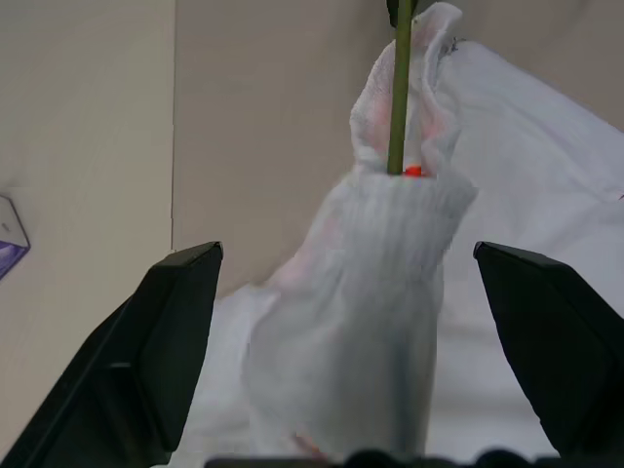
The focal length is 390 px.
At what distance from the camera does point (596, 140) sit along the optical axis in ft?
0.736

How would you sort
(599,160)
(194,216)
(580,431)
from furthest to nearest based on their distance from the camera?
(194,216) → (599,160) → (580,431)

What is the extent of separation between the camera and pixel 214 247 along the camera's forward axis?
0.101 m

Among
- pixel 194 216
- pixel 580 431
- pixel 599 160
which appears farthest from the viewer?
pixel 194 216

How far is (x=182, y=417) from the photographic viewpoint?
74mm

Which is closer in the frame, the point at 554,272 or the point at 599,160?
the point at 554,272

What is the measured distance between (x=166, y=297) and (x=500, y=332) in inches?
3.09

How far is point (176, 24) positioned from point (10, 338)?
1.193 ft

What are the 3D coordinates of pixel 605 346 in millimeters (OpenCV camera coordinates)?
(47, 18, 62)

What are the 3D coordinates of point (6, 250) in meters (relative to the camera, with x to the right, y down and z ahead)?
(-0.295, 0.016, 0.361)

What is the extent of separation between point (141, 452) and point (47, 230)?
0.409 metres

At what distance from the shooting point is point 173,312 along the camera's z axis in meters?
0.070

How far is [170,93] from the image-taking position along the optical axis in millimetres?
383

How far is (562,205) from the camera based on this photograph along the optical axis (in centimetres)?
22.2

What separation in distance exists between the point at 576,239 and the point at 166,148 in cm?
33.1

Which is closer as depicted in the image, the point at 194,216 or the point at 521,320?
the point at 521,320

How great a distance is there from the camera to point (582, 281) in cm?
7.4

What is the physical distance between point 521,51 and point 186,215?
0.277 metres

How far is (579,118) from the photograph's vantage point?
0.231m

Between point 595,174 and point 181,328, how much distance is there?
0.244m

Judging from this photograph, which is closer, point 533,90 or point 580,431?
point 580,431

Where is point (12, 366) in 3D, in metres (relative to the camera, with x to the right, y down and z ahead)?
(-0.281, 0.123, 0.349)

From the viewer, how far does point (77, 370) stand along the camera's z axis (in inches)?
2.34
